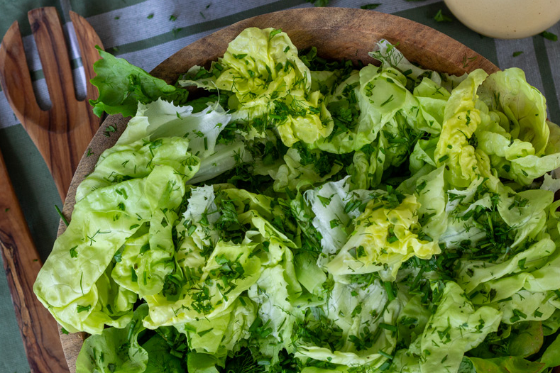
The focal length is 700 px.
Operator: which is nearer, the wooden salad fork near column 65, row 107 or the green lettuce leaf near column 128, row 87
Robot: The green lettuce leaf.
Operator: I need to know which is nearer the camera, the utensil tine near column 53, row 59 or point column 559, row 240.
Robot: Point column 559, row 240 is closer to the camera.
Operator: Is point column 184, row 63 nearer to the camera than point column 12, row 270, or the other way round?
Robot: Point column 184, row 63 is closer.
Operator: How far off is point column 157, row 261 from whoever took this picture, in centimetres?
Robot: 35.8 cm or so.
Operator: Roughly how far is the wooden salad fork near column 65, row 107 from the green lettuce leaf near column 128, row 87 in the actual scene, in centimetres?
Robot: It comes to 10.4 cm.
